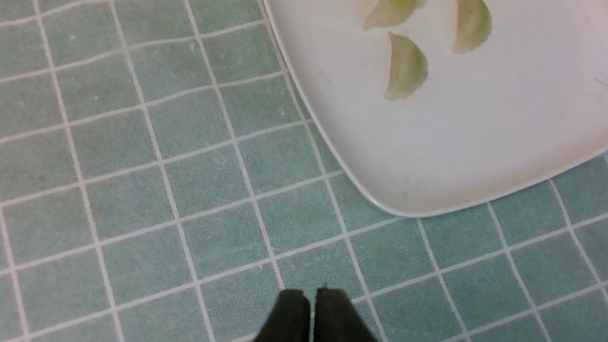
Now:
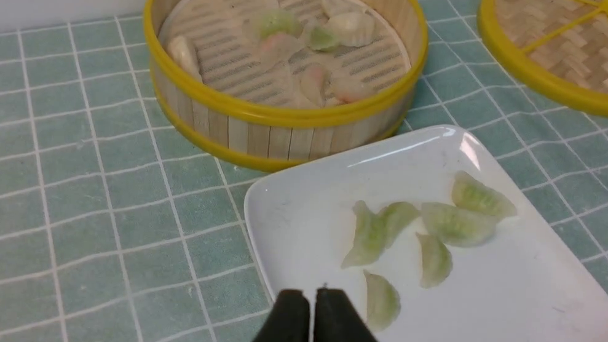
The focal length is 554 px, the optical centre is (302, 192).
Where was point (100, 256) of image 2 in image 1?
[88, 3]
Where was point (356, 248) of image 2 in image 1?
[383, 5]
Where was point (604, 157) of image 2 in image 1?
out of view
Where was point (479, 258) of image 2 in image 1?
[522, 22]
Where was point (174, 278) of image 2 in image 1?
[174, 32]
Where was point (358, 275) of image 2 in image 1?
[382, 38]
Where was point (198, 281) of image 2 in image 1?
[201, 37]
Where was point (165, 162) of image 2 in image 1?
out of view
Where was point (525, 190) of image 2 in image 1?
out of view
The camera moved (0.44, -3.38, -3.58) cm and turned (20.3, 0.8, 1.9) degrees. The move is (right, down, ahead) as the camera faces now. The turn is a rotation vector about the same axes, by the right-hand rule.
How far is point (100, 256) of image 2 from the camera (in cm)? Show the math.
Match in image 1: (88, 3)
Lens distortion: small
With the camera's turn undone = (88, 3) rotated by (-20.3, -0.8, -1.9) degrees = (88, 213)
Shift in y = 213 - 256 = -43 px
Pixels from centre = 213 - 192 = 21 px
Depth = (focal length · move down - pixels from centre · move ahead) / shift = (554 · (-3.38) - 21 · (-3.58)) / (-43) = (-1872.52 - (-75.18)) / (-43) = -1797.34 / (-43) = 41.8 cm
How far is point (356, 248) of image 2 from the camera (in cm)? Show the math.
Match in image 1: (383, 5)
Lens distortion: small
With the camera's turn undone = (383, 5) rotated by (-20.3, -0.8, -1.9) degrees = (368, 206)
Shift in y = 206 - 248 = -42 px
Pixels from centre = 206 - 192 = 14 px
Depth = (focal length · move down - pixels from centre · move ahead) / shift = (554 · (-3.38) - 14 · (-3.58)) / (-42) = (-1872.52 - (-50.12)) / (-42) = -1822.4 / (-42) = 43.4 cm
